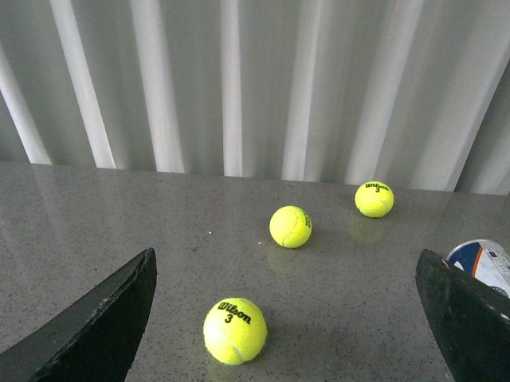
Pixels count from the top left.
Give your best guess for how wide the Wilson ball is. Measure in mm.
67 mm
What is the depth value of the Wilson ball in mm?
319 mm
